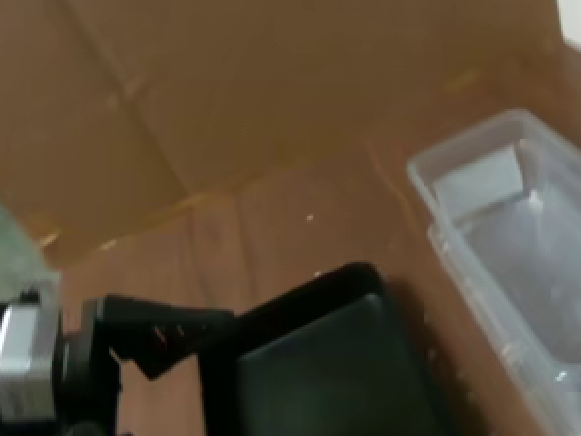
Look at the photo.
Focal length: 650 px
estimated 3D distance, the point at 377,10 to the point at 100,399 (meters): 0.66
the point at 463,86 distance from viewpoint (meters): 0.92
the point at 272,417 to the point at 28,361 depth separation (meters): 0.26
estimated depth of the point at 470,80 (meters): 0.92
estimated depth of the point at 385,102 (meters): 0.93
viewer distance to the point at 377,10 (meters): 0.87
